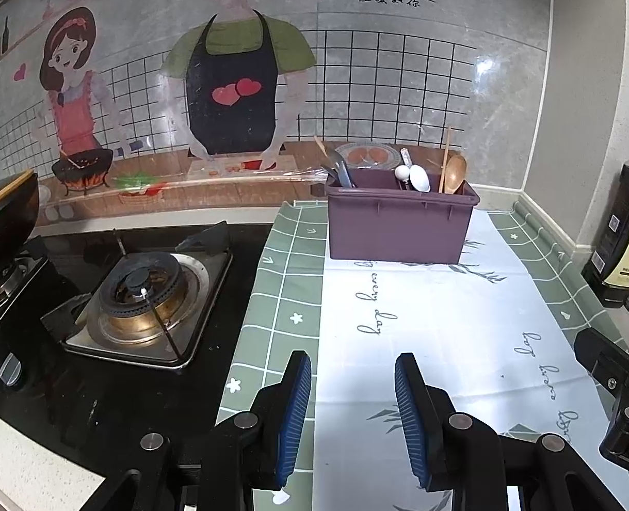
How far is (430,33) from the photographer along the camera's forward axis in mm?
390

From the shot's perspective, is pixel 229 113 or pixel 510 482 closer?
pixel 510 482

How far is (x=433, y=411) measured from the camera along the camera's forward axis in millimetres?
77

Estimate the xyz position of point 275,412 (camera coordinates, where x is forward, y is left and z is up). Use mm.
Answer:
(81, 12, -44)

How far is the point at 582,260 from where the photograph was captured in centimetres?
35.6

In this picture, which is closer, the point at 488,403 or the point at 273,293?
the point at 488,403

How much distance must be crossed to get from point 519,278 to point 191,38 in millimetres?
646

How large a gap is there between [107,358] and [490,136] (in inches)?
26.03

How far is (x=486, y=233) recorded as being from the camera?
486 millimetres

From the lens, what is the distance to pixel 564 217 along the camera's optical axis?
0.390m

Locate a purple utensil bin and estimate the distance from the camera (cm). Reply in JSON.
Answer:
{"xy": [399, 225], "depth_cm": 38.8}

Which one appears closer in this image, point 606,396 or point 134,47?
point 606,396

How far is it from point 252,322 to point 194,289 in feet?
0.345

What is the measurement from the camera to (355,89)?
46.1 cm

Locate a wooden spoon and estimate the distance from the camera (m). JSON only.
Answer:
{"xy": [454, 174], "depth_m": 0.404}

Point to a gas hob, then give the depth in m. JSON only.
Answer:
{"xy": [143, 297], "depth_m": 0.341}

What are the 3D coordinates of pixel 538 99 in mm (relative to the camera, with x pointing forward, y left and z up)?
(416, -392, 294)

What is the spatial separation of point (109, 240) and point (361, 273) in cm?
46.7

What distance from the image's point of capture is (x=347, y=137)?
0.510 metres

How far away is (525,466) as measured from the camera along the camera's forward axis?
0.172ft
